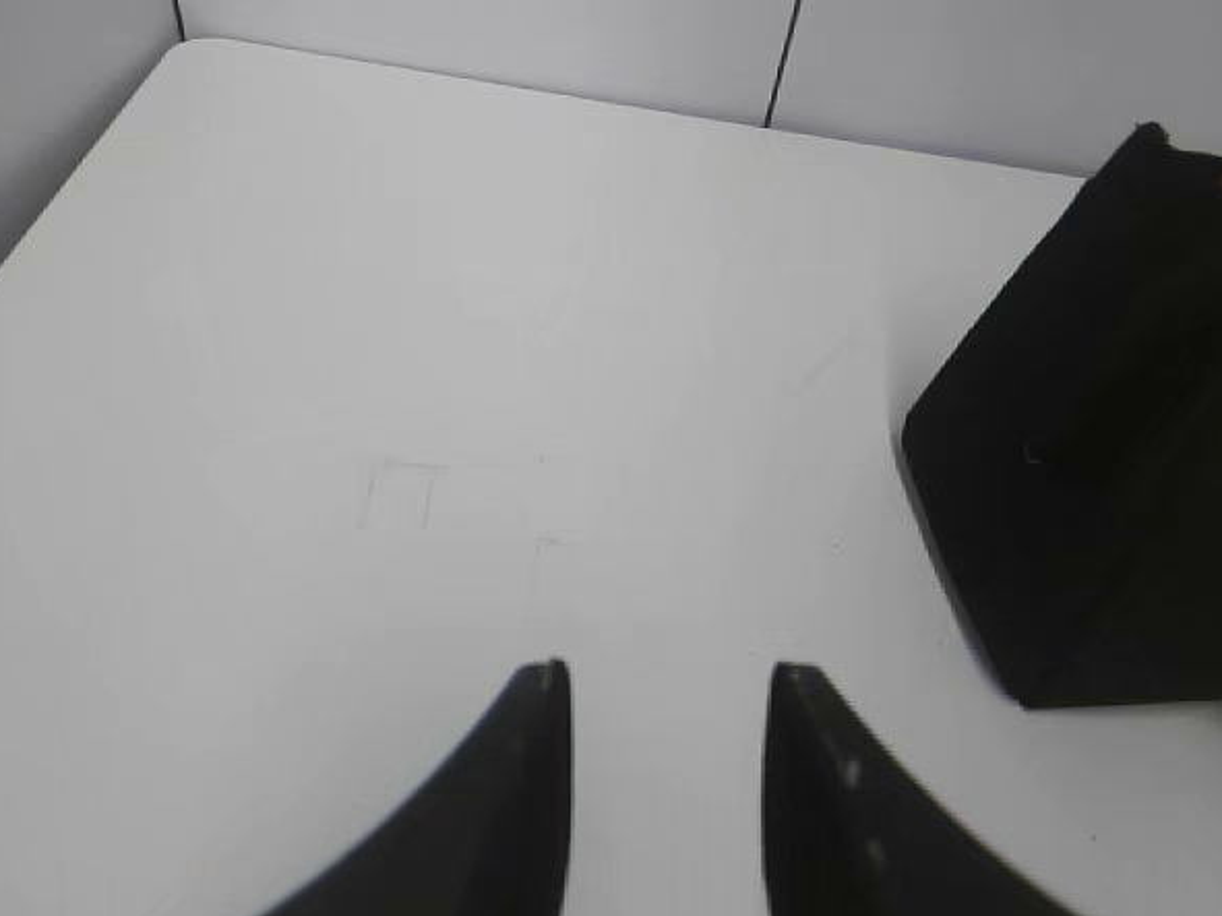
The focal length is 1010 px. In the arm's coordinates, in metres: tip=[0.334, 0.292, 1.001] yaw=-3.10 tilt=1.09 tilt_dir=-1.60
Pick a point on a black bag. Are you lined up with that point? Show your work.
Black bag: at (1096, 443)
Where the gripper would land if it went straight down: below the image
Error right in the image: about 0.174 m
Error up in the image: about 0.196 m
Image right, in the arm's axes = (cos(yaw), sin(yaw)) = (cos(-3.10), sin(-3.10)) = (-0.999, -0.042)
Image up, in the arm's axes = (-sin(yaw), cos(yaw)) = (0.042, -0.999)
Move = error right * image right + error up * image up = 0.174 * (-0.999, -0.042) + 0.196 * (0.042, -0.999) = (-0.166, -0.203) m
Target = tip + move = (0.334, 0.292) + (-0.166, -0.203) = (0.168, 0.089) m
Distance to move = sqrt((-0.166)^2 + (-0.203)^2) = 0.262 m
Lined up (within 0.02 m)? 0.262 >= 0.02, so no
